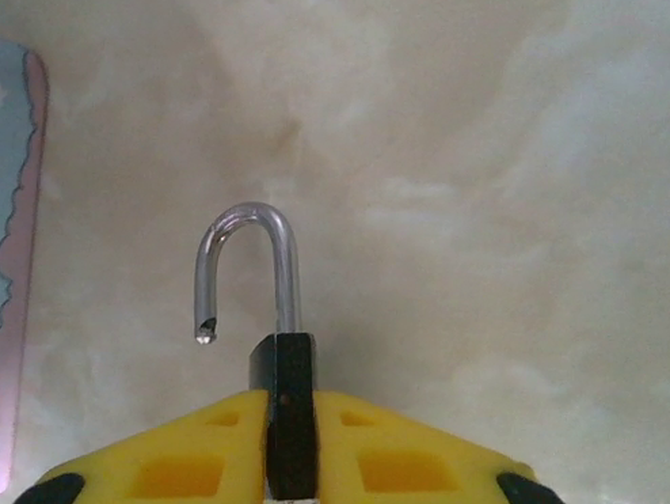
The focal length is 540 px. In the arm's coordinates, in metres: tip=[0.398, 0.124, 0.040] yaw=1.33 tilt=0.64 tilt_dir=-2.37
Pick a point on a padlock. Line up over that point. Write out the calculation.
Padlock: pixel (290, 394)
Going straight down, the gripper lands at: (360, 361)
Gap right in the picture ~ 0.003 m
Gap up in the picture ~ 0.006 m (measured in the arm's xy plane; from this camera angle, the point appears below the landing spot)
Picture right, in the arm's axes = (cos(yaw), sin(yaw)) = (cos(1.33), sin(1.33)) = (0.238, 0.971)
Picture up, in the arm's axes = (-sin(yaw), cos(yaw)) = (-0.971, 0.238)
Move = gap right * picture right + gap up * picture up = 0.003 * (0.238, 0.971) + 0.006 * (-0.971, 0.238) = (-0.005, 0.004) m
Goal = tip + move = (0.398, 0.124) + (-0.005, 0.004) = (0.393, 0.128) m
Distance to move = sqrt((-0.005)**2 + 0.004**2) = 0.006 m
Already lined up (within 0.02 m)? 0.006 < 0.02, so yes
